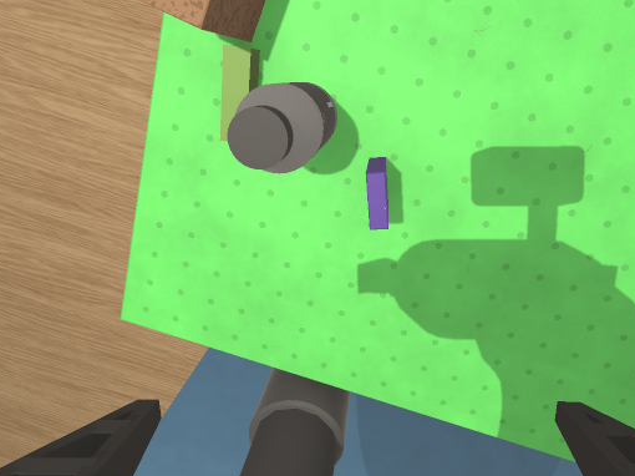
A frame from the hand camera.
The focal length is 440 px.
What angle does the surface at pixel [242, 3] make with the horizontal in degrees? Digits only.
90

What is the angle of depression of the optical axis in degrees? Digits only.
68

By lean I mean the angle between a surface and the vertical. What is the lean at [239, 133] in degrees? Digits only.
90

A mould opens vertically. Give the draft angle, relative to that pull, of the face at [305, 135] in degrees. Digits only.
25

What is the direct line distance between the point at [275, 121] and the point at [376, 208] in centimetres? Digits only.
10.5

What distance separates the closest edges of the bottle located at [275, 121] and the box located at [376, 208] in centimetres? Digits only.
3.3

